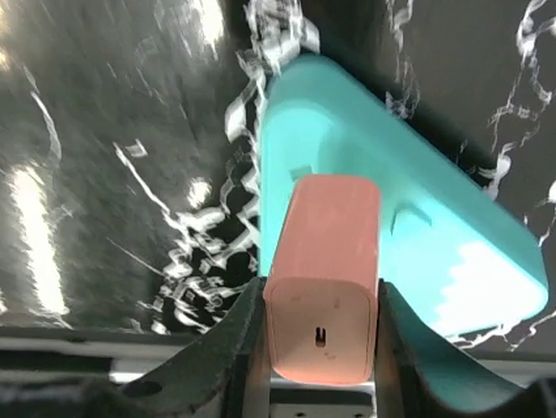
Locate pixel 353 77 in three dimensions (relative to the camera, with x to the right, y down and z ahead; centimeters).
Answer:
(2.7, -4.7, 18.2)

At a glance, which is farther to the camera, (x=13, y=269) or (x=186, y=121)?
(x=13, y=269)

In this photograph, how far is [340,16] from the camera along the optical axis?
0.168 meters

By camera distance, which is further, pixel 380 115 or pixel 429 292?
pixel 429 292

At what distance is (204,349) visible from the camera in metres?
0.092

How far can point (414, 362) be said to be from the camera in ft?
0.265

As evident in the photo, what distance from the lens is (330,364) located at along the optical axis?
0.129 metres

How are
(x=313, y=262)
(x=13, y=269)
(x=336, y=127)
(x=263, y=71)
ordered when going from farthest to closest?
(x=13, y=269) > (x=263, y=71) > (x=336, y=127) > (x=313, y=262)

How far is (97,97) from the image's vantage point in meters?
0.187

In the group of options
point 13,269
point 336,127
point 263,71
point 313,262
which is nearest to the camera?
point 313,262

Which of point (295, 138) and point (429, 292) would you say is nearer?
point (295, 138)

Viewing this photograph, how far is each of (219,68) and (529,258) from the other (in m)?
0.135

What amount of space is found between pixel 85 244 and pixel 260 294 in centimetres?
13.7

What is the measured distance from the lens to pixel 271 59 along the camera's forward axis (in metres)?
0.178

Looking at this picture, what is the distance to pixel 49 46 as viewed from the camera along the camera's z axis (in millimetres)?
174

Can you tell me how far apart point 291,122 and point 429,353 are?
9.2 cm

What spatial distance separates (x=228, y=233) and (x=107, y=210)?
0.051 metres

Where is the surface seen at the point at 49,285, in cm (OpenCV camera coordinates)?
(-10.9, 3.6, 25.4)

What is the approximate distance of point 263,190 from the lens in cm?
18.0

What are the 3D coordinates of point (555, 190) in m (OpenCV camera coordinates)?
(0.126, -0.008, 0.221)

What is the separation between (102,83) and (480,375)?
15.7 centimetres

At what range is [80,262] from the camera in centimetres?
24.4

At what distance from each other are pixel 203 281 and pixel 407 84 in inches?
5.37
